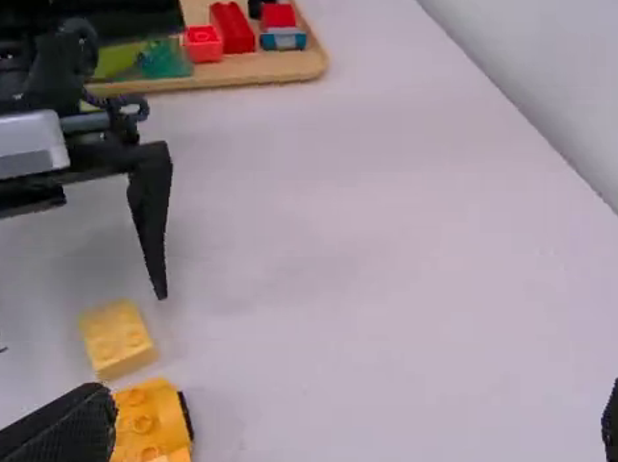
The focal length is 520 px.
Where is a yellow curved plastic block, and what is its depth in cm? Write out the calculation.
Location: (119, 345)
Opposite edges: (103, 305), (129, 371)
Span in the image = √((129 - 103)² + (371 - 305)²) = 71 px
Real span ≈ 4.1 cm
Distance = focal length × real span / span in the image = 520 × 4.1 / 71 = 30.0 cm
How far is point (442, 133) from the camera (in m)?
0.508
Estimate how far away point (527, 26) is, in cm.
56.1
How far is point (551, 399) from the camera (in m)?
0.338
